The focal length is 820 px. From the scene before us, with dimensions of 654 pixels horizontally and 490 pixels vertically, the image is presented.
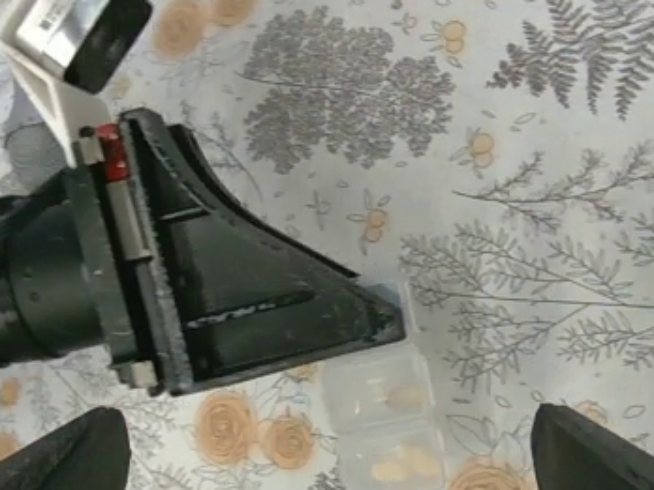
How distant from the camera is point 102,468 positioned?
0.132m

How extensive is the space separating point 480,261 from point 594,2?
12.3 cm

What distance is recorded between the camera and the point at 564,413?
0.137 meters

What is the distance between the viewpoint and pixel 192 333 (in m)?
0.283

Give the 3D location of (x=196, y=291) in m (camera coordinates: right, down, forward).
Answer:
(-0.046, 0.017, 0.290)

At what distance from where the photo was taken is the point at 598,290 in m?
0.337

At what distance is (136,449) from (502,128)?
261 millimetres

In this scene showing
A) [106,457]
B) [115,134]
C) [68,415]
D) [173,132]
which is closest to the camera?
[106,457]

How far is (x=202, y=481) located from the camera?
0.421m

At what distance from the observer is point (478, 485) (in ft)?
1.131

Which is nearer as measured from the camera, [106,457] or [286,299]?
[106,457]

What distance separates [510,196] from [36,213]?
199 millimetres

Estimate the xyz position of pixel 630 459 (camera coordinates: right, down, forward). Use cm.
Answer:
(4.3, 3.0, 11.1)

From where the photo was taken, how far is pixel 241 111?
45.8 centimetres

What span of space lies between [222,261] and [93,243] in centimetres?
4.5

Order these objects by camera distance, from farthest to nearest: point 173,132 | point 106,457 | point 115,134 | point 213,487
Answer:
1. point 213,487
2. point 173,132
3. point 115,134
4. point 106,457

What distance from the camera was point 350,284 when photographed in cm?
29.4

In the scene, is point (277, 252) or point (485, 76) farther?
point (485, 76)

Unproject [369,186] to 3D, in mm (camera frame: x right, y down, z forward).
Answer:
(21, -28, 405)

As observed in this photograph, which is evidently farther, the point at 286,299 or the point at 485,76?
the point at 485,76

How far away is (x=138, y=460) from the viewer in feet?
1.462

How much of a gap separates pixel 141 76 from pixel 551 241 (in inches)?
10.89

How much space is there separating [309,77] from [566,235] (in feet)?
0.543
